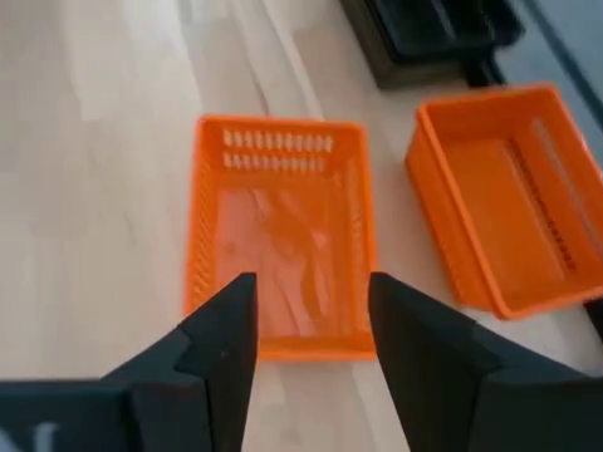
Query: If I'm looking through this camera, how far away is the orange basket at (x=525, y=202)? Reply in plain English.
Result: I'd say 14.1 inches.
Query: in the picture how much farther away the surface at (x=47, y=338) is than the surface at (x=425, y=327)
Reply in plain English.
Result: Looks like 7.3 inches.
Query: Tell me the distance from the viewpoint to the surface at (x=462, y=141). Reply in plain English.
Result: Somewhere near 13.9 inches.
